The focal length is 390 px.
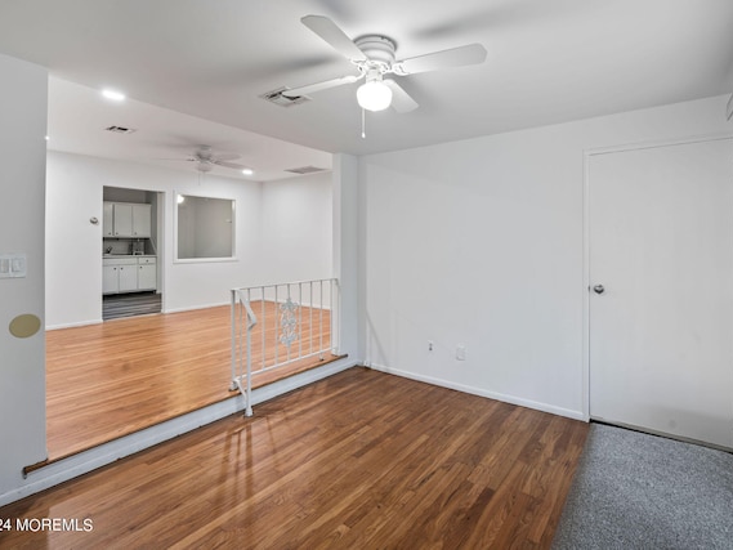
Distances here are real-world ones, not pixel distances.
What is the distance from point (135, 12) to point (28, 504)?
250cm

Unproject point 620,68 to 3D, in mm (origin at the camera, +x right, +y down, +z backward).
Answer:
(1414, -1147, -2162)

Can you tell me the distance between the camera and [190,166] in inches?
251

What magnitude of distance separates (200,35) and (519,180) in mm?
2533

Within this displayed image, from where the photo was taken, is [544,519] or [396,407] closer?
[544,519]

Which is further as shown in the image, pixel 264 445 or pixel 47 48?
pixel 264 445

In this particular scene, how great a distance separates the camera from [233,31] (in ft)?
6.09

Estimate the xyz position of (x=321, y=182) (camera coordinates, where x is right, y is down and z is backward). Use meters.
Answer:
(-0.80, -1.66, -7.08)

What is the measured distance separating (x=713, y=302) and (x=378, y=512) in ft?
8.33

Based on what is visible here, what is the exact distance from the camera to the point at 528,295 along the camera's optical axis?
130 inches

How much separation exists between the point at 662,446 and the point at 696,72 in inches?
91.7

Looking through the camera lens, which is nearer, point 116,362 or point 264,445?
point 264,445

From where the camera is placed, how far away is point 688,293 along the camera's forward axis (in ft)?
8.69

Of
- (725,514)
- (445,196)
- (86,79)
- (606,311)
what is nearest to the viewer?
(725,514)

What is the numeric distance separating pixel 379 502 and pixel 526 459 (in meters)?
1.06

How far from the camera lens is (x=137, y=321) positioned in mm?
6245

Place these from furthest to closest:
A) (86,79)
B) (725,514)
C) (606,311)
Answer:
(606,311), (86,79), (725,514)

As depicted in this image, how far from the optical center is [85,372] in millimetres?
3839

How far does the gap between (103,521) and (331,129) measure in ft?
9.82

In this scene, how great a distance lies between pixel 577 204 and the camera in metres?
3.03

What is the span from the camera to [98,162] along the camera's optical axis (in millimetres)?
5935

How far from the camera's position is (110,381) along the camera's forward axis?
3.59m

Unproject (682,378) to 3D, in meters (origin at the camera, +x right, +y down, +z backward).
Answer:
(2.19, 0.71, -2.68)
